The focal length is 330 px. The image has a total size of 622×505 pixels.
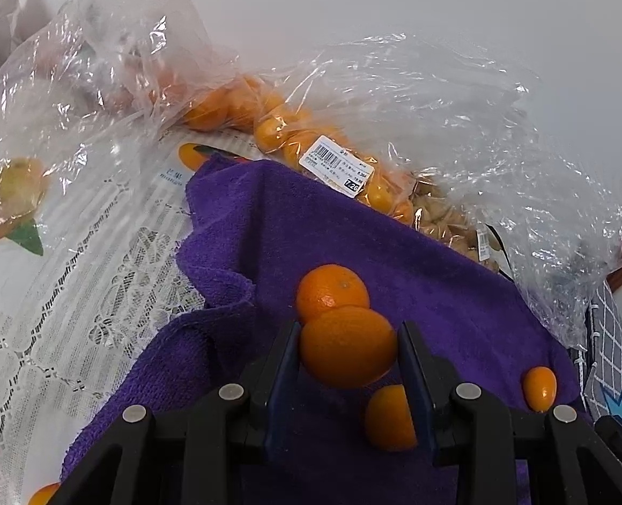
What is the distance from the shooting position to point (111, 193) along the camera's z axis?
0.173 meters

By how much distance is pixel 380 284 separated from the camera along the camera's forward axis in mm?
234

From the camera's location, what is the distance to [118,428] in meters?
0.064

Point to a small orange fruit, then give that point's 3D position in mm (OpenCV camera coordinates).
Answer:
(346, 339), at (12, 29, 108)

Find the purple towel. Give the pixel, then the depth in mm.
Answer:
[268,238], 196 mm

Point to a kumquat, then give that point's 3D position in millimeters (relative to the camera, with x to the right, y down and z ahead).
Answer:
(539, 387), at (187, 116, 210)

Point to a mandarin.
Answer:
(330,288)

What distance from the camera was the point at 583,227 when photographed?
25.3 centimetres

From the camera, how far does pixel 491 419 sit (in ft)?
0.205

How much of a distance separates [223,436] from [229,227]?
10.7cm

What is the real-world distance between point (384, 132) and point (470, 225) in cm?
12.7

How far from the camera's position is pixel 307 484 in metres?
0.118

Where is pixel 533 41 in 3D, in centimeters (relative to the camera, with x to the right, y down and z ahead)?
(26.2, -26.0, 26.9)

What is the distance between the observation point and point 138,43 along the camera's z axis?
16.3cm

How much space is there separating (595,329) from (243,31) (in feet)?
1.793

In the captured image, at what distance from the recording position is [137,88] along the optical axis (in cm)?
16.8

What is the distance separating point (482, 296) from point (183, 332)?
0.854ft

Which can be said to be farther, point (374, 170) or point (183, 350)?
point (374, 170)

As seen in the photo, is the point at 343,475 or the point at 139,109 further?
the point at 139,109

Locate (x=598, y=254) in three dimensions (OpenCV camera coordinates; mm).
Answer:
(311, 5, 259)

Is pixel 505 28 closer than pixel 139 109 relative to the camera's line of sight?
No
